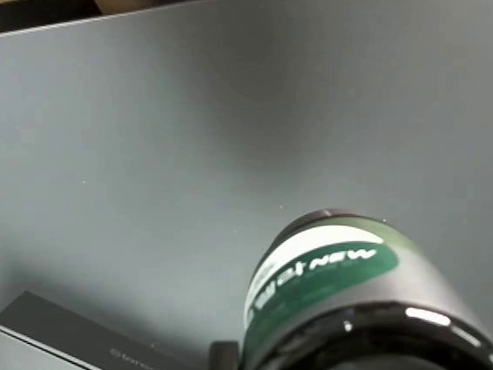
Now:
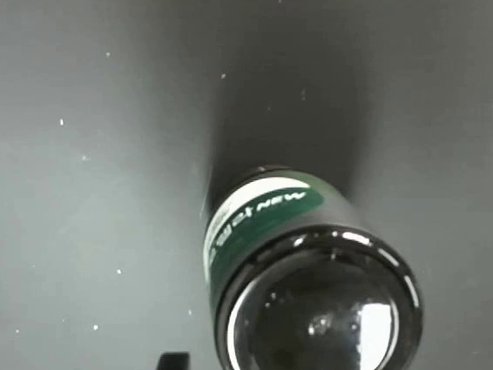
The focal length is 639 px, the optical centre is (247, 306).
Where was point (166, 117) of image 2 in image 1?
hidden
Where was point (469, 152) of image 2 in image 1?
out of view
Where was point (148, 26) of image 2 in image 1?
hidden
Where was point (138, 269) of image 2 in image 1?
out of view
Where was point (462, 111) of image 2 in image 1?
out of view
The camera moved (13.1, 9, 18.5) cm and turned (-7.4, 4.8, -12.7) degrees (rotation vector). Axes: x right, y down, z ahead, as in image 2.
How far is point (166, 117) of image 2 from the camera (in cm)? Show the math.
In image 1: hidden, so can't triangulate
Estimated depth: about 27.3 cm
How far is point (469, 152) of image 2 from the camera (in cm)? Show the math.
In image 1: out of view, so can't triangulate
Estimated depth: about 29.2 cm
